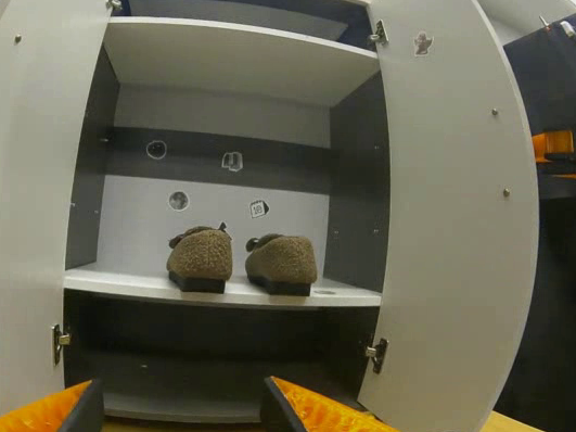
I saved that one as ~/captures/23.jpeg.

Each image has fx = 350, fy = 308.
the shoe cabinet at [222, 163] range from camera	0.69 metres
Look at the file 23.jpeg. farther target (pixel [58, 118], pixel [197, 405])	Pixel [197, 405]
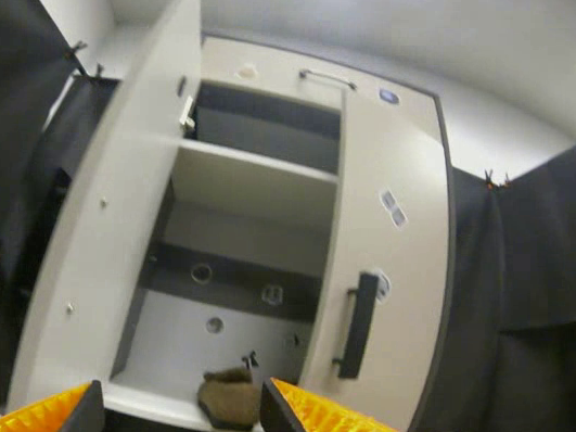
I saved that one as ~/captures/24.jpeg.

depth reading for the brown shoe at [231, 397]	0.37 metres
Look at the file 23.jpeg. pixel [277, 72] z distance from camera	0.61 metres
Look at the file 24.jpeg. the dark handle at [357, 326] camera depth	0.40 metres
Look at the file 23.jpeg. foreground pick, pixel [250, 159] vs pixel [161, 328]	Pixel [161, 328]
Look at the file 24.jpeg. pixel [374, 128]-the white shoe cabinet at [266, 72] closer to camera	Pixel [374, 128]
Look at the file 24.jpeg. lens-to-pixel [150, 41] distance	0.27 metres
